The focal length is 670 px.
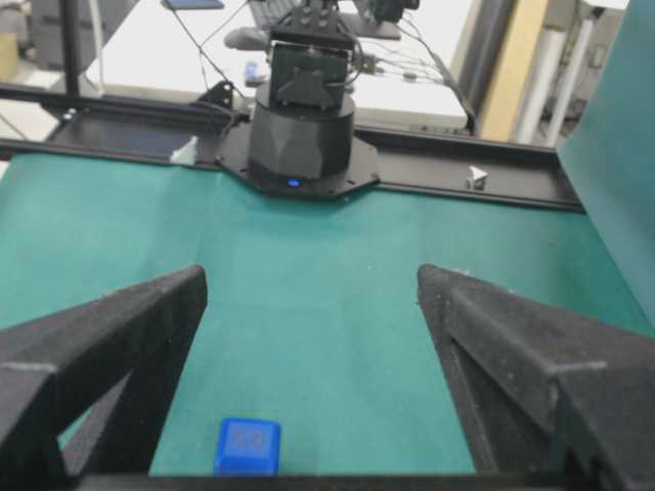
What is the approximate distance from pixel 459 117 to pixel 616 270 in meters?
0.447

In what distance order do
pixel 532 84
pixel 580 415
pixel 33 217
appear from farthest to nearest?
1. pixel 532 84
2. pixel 33 217
3. pixel 580 415

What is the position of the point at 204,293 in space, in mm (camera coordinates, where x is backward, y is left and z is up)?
(-157, 28, -9)

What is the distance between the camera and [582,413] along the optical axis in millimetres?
79

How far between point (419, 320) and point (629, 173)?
0.305 metres

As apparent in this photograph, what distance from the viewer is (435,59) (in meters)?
1.300

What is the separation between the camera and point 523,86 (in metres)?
2.049

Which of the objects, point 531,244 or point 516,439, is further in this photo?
point 531,244

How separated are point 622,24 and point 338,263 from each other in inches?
18.25

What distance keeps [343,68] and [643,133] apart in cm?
32.4

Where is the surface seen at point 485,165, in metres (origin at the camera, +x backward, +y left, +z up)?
(-0.872, -0.213, 0.118)

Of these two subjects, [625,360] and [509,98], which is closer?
[625,360]

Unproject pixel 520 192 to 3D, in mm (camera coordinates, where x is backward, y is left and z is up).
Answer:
(-825, -245, 77)

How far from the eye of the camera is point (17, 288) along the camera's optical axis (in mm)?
549

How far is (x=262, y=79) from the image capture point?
3.603 ft

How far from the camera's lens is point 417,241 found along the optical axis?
70.2cm

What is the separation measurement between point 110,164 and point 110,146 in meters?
0.048

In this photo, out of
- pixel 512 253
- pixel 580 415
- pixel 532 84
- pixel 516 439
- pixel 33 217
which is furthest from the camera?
pixel 532 84

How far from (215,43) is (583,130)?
0.681 meters

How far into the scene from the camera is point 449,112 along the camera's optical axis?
3.569ft

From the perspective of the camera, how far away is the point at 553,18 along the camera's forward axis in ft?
6.755

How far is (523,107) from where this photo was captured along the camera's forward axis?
2099mm
